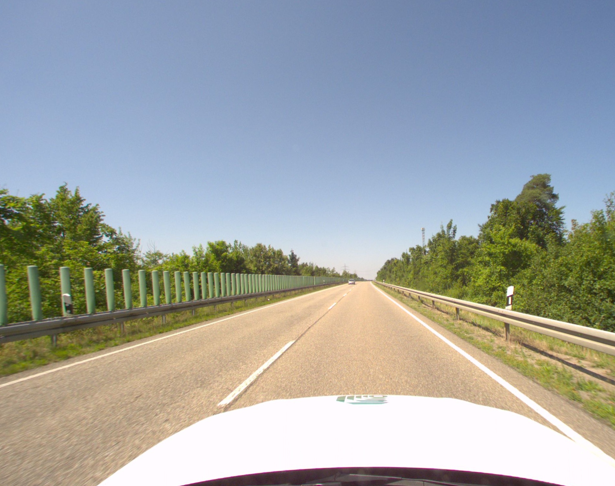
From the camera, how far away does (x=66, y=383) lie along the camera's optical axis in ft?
17.3

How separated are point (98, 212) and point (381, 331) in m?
23.2

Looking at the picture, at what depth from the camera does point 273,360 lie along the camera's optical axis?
5.85 metres

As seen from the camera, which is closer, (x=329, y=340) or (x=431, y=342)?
(x=431, y=342)

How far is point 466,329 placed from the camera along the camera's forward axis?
834 centimetres

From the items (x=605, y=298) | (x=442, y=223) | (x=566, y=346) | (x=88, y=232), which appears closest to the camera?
(x=566, y=346)

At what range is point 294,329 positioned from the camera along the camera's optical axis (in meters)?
9.57

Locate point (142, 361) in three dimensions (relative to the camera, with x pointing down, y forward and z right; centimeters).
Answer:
(231, 653, -316)

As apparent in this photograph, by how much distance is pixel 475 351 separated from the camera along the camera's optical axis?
5.77 meters

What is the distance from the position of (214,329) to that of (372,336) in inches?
204

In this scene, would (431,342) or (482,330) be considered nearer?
(431,342)

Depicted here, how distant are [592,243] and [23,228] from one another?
814 inches

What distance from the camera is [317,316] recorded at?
12.7 meters

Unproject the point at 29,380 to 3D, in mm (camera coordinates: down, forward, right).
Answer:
(2169, 5525, -4299)

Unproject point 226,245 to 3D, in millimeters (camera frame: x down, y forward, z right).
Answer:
(321, 31092, -7259)

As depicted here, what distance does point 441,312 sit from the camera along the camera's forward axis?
40.3 ft

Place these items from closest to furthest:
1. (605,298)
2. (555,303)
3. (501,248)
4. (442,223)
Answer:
(605,298), (555,303), (501,248), (442,223)

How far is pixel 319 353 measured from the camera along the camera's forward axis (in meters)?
6.28

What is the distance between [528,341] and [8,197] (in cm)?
1797

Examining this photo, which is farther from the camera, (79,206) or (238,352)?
(79,206)

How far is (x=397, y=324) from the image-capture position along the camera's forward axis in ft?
31.8

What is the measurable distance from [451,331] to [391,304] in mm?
8973

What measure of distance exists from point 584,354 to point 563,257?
4729 mm
